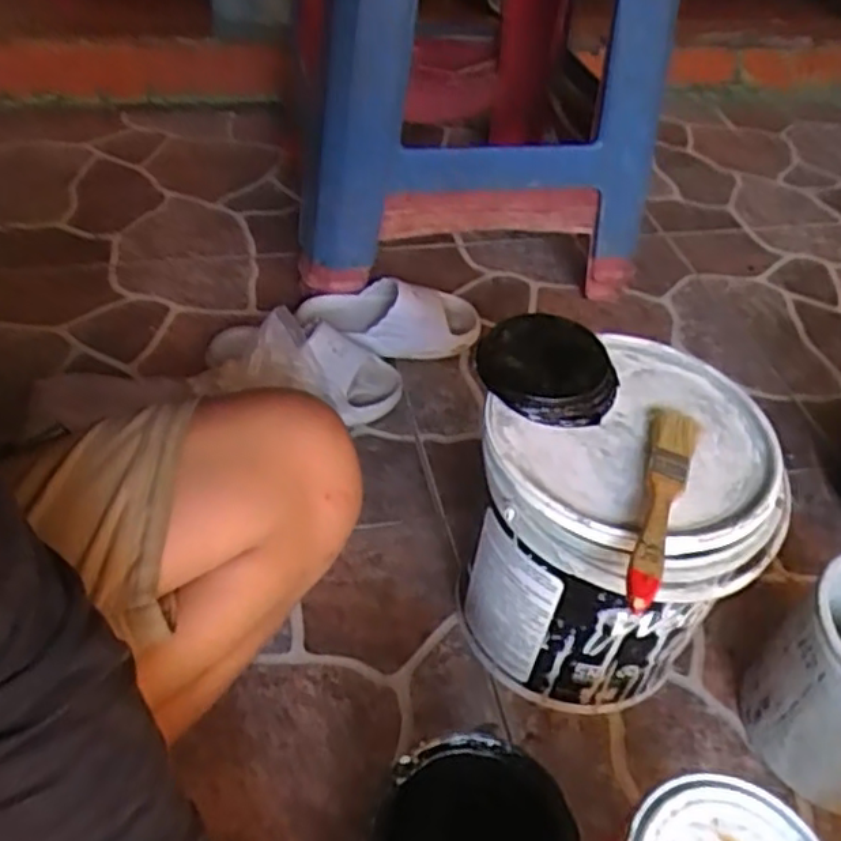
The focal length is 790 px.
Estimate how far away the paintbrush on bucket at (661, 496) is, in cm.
43.8
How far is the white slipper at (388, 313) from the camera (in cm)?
80.3
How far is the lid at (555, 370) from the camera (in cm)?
51.0
